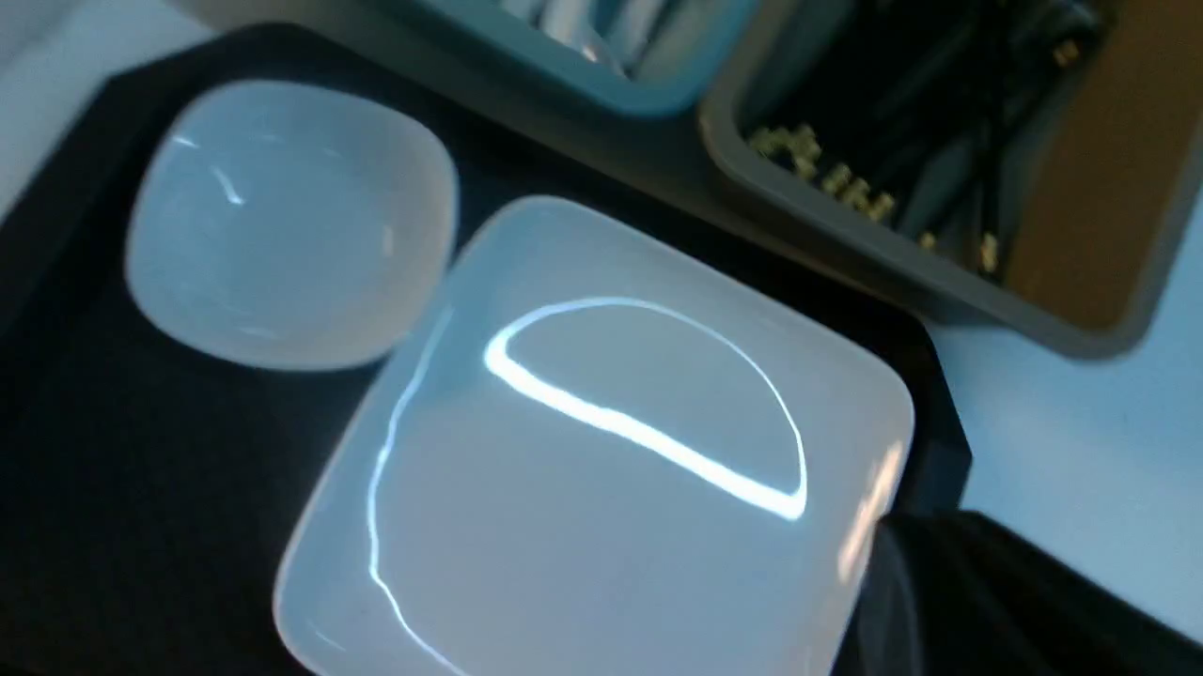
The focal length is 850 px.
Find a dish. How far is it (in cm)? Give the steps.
Position in the image: (282, 226)
Endpoints: (255, 367), (331, 89)
Span in pixels = √((331 - 255)² + (367 - 89)²) = 288 px
Actual span ≈ 12.6 cm
Depth = focal length × actual span / span in pixels = 850 × 12.6 / 288 = 37.2 cm
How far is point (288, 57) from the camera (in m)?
0.392
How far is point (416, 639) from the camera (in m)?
0.361
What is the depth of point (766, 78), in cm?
40.5
